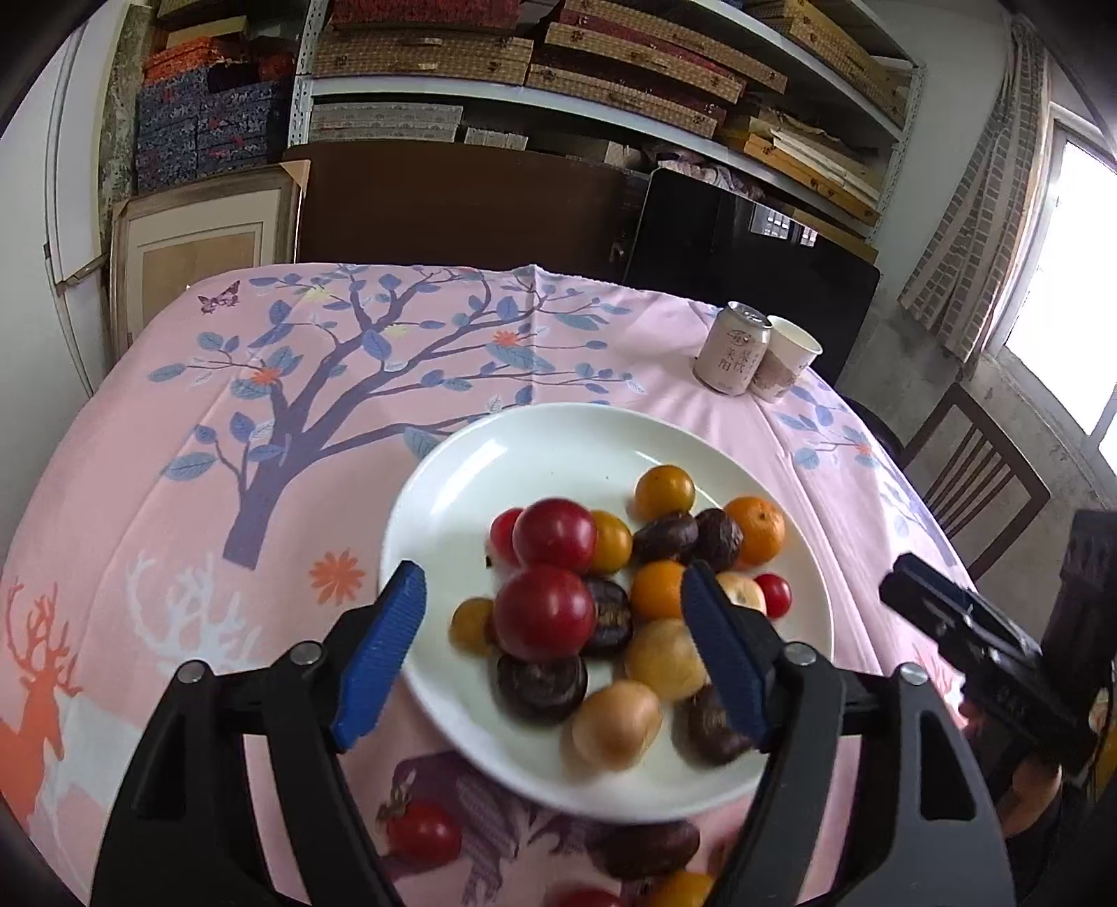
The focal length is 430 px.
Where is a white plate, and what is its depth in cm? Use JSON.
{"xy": [583, 451], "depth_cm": 29.3}
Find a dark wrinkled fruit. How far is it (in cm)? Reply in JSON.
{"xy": [541, 694], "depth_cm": 15.8}
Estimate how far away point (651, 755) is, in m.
0.162
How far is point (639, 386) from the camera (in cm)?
40.6
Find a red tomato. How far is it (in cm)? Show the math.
Pixel: (556, 530)
Edges: (514, 526), (596, 540)
Size in pixels = sqrt((596 - 514)**2 + (540 - 526)**2) = 83 px
Real size ~ 3.6 cm
Distance from the camera = focal length * real size / size in pixels = 430 * 3.6 / 83 = 18.7 cm
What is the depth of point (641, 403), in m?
0.385
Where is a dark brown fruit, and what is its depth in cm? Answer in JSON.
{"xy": [719, 744], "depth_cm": 15.1}
